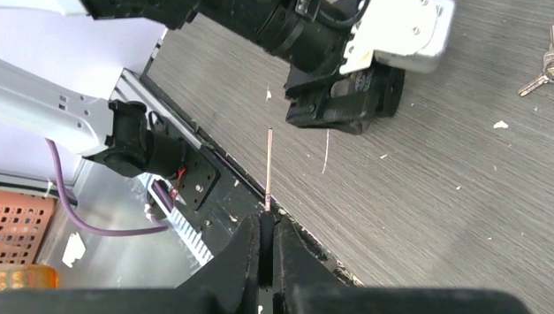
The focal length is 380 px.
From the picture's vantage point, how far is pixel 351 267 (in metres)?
0.38

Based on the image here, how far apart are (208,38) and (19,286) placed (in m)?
0.58

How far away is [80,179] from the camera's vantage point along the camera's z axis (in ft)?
2.67

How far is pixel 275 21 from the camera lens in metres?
0.28

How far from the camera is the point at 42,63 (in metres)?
0.70

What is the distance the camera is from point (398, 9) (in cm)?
24.5

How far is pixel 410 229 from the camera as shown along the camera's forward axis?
1.159 feet

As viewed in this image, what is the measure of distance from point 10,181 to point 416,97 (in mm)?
765

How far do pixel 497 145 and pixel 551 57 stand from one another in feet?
0.26

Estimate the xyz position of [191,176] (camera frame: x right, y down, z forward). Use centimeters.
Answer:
(-12.7, 2.9, 56.4)

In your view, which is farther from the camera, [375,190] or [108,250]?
[108,250]

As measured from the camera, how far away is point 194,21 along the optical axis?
66.6cm

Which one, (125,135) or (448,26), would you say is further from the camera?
(125,135)

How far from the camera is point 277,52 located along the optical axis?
0.30 metres

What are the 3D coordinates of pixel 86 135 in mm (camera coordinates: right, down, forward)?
(-224, -25, 448)

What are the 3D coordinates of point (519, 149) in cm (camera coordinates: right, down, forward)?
(19.9, -0.6, 31.3)

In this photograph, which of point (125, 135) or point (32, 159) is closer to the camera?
point (125, 135)

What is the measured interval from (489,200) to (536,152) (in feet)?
0.17

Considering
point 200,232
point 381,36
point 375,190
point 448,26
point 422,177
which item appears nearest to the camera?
point 448,26

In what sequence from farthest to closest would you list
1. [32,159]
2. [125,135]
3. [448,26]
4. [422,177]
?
[32,159], [125,135], [422,177], [448,26]

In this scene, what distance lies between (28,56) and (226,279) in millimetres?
768

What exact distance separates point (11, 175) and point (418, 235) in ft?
2.53

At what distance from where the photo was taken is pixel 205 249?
516 millimetres
